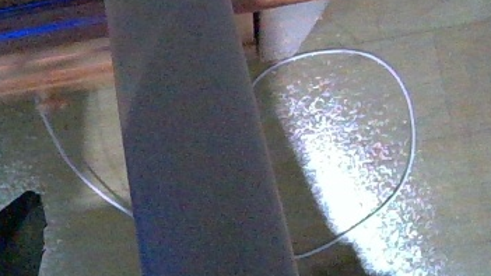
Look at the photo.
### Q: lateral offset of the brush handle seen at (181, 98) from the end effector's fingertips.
From here, 1.4 centimeters left.

